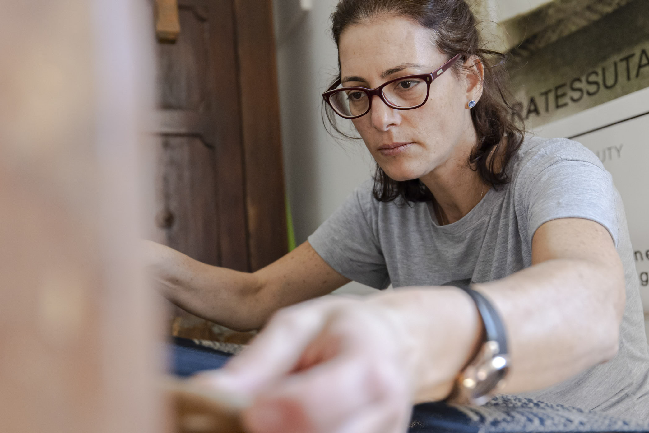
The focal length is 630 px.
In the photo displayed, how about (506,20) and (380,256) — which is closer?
(380,256)

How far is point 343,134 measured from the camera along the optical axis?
140 centimetres

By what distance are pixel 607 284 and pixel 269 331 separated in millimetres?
396

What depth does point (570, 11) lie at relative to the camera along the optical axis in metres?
1.37

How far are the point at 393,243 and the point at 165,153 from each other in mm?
1141

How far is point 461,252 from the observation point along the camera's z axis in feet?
3.59

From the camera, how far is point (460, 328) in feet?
1.37

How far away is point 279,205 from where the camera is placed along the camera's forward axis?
2.22 meters

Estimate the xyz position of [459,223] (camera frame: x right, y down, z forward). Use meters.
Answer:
(0.23, 0.01, 1.09)

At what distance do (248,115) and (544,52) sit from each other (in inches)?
42.3

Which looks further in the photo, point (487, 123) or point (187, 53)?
point (187, 53)

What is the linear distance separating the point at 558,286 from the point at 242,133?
1.77m

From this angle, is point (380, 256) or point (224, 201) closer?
point (380, 256)

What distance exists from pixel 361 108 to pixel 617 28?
0.59 metres

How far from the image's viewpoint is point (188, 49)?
2.18 m

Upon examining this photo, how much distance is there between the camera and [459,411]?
474 mm

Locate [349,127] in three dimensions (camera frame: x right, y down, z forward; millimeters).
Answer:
(77, -273, 1939)

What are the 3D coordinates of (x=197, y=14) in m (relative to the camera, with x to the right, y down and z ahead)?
(-0.44, -0.70, 2.19)

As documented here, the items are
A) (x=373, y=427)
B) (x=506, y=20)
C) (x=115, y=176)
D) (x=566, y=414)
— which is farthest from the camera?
(x=506, y=20)

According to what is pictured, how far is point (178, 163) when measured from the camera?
83.6 inches

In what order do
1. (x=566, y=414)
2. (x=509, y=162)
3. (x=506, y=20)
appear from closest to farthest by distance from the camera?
(x=566, y=414) < (x=509, y=162) < (x=506, y=20)

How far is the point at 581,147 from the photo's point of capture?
2.98ft

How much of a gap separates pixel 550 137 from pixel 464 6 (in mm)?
380
